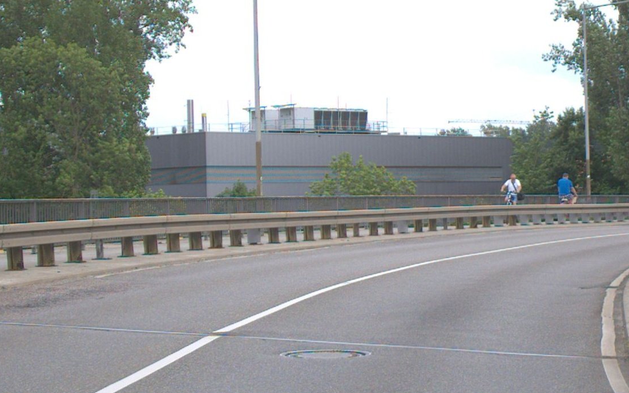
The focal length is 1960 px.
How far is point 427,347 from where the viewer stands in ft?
56.6

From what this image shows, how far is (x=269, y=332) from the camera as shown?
720 inches

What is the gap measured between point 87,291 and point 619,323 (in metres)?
7.22

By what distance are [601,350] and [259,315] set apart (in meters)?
4.23

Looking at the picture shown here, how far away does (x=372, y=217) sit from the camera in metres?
47.9

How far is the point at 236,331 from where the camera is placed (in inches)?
726

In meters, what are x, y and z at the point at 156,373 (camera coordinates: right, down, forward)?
(-1.20, 1.33, 14.80)

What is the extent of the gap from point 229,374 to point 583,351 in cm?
374

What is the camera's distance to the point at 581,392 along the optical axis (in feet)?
45.7

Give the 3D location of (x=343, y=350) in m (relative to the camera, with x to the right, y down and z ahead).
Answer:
(0.25, 1.33, 17.01)

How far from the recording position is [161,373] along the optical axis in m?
14.8

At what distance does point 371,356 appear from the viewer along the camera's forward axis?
1654cm

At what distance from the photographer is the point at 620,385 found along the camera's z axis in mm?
14410

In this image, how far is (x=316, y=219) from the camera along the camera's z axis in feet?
141

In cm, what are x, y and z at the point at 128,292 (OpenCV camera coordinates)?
(-224, 115, 2362)
